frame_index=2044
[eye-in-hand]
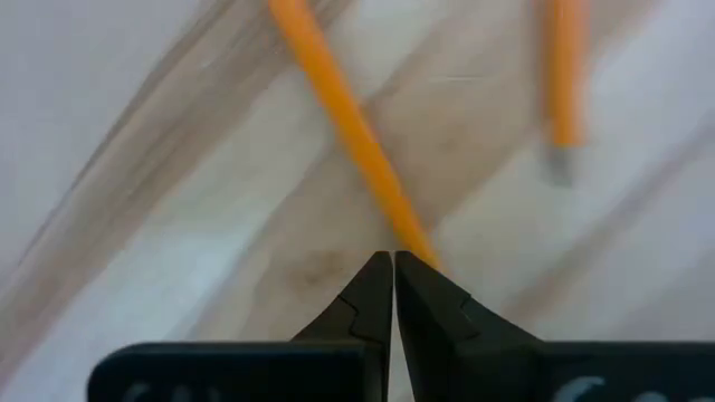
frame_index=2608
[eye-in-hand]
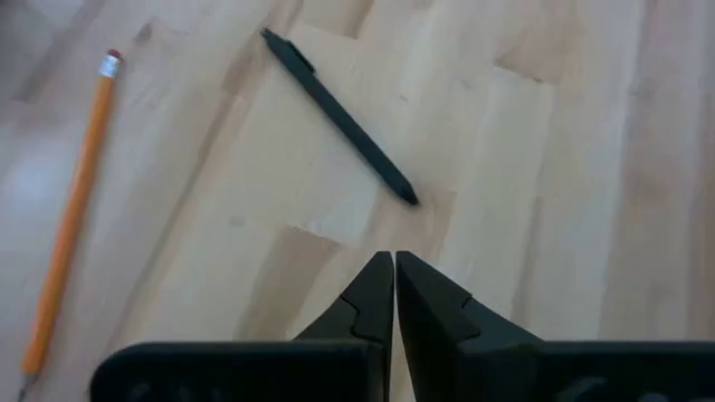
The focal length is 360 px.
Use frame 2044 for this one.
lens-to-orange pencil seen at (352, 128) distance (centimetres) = 9.4
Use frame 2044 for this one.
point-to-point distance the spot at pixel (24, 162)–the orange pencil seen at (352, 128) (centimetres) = 7.9
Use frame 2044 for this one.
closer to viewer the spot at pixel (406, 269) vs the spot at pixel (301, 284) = spot at pixel (406, 269)
